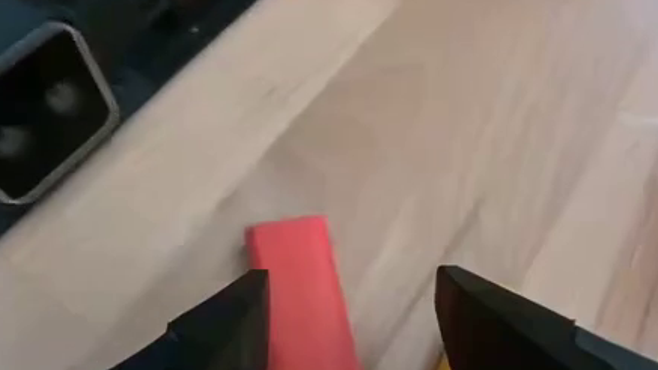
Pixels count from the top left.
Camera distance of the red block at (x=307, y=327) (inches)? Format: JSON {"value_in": 4.8}
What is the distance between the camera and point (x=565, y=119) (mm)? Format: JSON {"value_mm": 185}
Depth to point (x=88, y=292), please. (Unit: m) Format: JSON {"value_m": 0.133}
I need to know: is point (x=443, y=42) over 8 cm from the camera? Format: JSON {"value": true}
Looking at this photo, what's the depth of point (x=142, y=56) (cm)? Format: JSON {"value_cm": 17.1}
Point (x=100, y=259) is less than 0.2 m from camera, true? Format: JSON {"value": true}
